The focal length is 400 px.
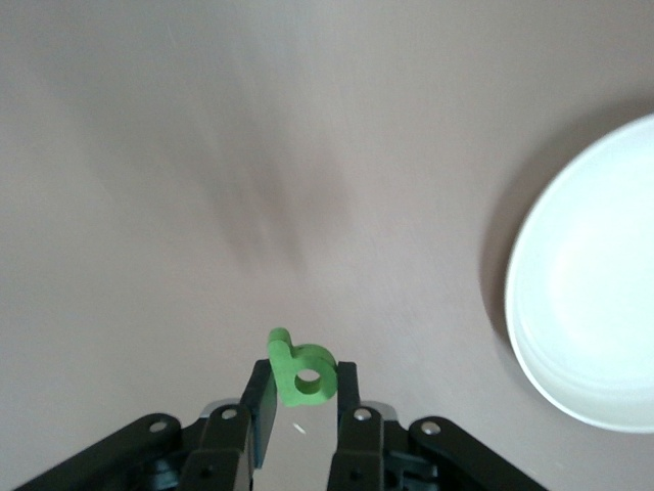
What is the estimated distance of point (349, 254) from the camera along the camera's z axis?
25.0 cm

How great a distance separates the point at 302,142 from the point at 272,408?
149 mm

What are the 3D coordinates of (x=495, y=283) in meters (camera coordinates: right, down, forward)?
(0.107, 0.022, 0.257)

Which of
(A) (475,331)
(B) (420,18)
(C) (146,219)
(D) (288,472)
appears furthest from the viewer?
(D) (288,472)

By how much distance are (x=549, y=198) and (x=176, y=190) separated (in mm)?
220

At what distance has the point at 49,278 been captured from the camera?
0.812 ft

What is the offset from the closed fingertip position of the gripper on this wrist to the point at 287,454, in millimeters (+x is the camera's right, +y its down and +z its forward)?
(-20, 84, 118)

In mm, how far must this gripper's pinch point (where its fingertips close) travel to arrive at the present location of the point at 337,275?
101

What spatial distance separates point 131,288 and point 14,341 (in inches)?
3.40

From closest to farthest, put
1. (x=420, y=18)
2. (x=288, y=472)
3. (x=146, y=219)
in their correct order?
(x=420, y=18)
(x=146, y=219)
(x=288, y=472)

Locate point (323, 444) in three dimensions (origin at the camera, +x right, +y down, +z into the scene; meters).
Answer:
(-0.005, 0.139, 0.281)

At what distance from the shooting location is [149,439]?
104 mm

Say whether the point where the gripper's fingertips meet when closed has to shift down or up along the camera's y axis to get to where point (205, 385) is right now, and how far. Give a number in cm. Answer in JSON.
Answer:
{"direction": "down", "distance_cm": 2.9}

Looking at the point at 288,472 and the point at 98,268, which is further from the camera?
the point at 288,472

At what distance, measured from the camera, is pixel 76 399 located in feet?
0.88

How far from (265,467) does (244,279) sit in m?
0.14

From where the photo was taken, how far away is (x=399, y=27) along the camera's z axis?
22.0 cm

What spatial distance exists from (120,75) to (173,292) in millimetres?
131

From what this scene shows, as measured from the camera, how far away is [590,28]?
0.732 feet

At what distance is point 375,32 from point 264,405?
0.659ft

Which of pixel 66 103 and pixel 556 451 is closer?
pixel 66 103

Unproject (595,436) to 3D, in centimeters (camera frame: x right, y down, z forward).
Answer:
(19.3, 13.5, 28.5)

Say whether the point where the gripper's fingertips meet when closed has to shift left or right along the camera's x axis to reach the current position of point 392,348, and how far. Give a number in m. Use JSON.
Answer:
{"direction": "right", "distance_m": 0.052}

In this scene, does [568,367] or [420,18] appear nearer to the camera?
[420,18]

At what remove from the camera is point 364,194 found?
241mm

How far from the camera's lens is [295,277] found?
0.25 metres

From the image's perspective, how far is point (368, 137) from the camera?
234mm
